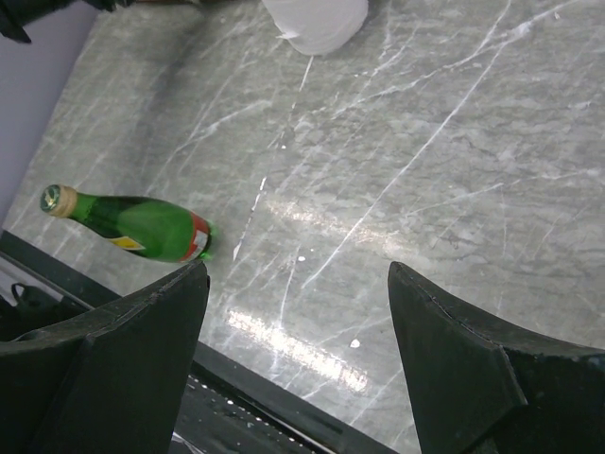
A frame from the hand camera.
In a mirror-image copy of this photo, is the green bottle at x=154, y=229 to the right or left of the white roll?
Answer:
Right.
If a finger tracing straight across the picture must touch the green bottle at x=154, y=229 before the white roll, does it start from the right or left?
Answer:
Left.
